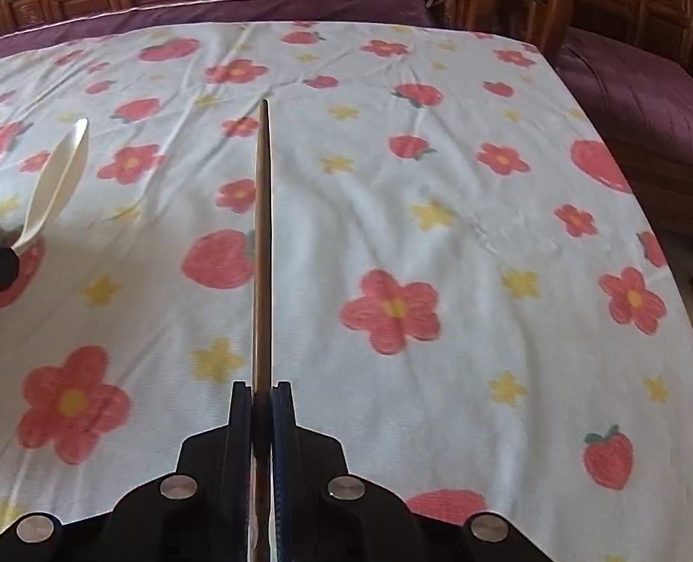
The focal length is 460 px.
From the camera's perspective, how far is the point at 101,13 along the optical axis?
1.064 meters

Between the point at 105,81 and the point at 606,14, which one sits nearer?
the point at 105,81

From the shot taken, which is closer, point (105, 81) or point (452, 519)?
point (452, 519)

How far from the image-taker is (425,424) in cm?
21.0

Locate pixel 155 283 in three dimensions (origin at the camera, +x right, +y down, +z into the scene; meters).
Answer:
(-0.113, 0.002, 0.256)

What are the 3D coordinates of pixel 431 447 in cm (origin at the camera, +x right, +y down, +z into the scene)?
(4.2, 7.7, 20.3)

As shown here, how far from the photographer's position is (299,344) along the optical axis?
236 millimetres

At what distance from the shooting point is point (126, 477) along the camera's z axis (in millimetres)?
181

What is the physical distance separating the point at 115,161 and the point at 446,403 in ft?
1.024

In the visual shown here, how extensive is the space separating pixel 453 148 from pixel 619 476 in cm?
27.1

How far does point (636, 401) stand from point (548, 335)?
0.227 ft

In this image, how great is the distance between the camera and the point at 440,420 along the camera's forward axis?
0.695ft

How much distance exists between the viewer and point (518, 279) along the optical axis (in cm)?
27.2

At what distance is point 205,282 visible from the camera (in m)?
0.259

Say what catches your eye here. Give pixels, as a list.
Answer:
- thin brown chopstick (261, 230)

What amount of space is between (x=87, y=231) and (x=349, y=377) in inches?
8.26

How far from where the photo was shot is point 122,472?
182mm

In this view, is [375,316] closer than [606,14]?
Yes
